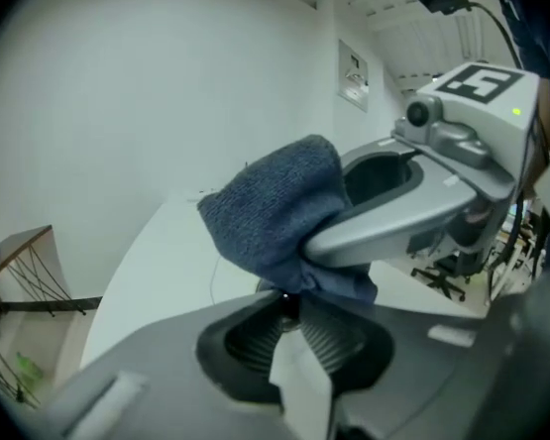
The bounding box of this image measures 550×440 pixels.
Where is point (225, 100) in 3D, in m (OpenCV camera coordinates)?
(-0.324, -0.756, 0.776)

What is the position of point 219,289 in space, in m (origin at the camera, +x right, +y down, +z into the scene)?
(-0.100, 0.125, 0.246)

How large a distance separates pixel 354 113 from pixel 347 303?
1.466 meters

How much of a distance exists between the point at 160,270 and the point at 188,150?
797 millimetres

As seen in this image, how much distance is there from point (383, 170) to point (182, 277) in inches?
13.90

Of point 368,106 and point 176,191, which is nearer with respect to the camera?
point 176,191

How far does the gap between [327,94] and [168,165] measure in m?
1.198

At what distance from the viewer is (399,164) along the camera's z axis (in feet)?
0.312

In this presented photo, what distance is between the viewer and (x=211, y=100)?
0.740 metres

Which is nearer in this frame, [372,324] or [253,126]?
[372,324]

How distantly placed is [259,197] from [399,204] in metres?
0.069

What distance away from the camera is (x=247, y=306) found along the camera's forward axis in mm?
66

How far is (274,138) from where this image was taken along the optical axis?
3.350 feet

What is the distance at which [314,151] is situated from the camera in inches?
2.63

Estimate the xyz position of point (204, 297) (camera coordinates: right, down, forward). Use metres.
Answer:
(-0.120, 0.131, 0.225)

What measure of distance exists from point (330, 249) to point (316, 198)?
2.8 centimetres

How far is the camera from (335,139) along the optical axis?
100.2 centimetres

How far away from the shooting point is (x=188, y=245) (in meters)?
0.373

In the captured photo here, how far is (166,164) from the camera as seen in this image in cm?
75.8

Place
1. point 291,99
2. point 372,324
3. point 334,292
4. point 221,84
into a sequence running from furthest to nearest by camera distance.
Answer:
point 291,99 → point 221,84 → point 334,292 → point 372,324

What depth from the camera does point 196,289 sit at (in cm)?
23.8

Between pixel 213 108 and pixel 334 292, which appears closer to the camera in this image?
pixel 334 292

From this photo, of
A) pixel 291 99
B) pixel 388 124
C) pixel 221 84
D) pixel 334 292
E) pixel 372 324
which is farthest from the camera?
pixel 388 124
